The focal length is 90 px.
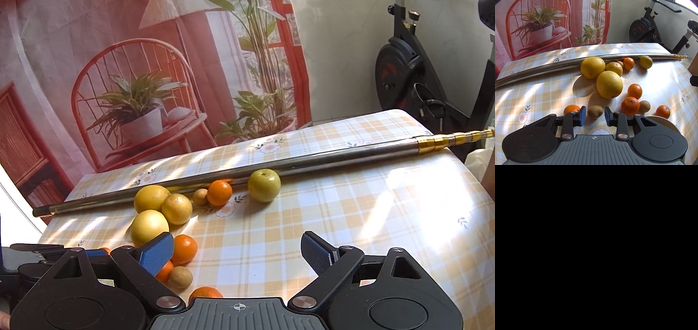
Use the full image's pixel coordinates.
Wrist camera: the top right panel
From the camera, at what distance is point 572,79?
0.236m

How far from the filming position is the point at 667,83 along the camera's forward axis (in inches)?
9.66

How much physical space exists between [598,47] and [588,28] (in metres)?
0.441

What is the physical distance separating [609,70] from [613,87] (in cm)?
6.0

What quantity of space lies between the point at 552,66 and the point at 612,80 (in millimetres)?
161

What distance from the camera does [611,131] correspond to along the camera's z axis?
0.160 m

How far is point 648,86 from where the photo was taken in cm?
23.2

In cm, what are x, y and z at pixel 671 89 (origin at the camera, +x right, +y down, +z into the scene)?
(24.7, 1.0, 22.9)

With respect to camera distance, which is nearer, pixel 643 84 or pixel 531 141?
pixel 531 141

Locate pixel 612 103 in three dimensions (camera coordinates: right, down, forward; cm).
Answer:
(3.8, 3.6, 19.8)

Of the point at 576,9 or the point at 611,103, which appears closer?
the point at 611,103

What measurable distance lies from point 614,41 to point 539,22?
119.9 centimetres

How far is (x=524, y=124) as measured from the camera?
0.149m

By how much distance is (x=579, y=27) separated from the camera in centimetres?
59.8

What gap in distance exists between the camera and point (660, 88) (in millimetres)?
230

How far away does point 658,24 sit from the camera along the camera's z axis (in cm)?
84.7

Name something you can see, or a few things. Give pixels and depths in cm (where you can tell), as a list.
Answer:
- checked tabletop (537, 94): 20.2 cm
- small brown kiwi (595, 112): 16.1 cm
- white plate (663, 123)

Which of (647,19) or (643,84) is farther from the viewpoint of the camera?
(647,19)
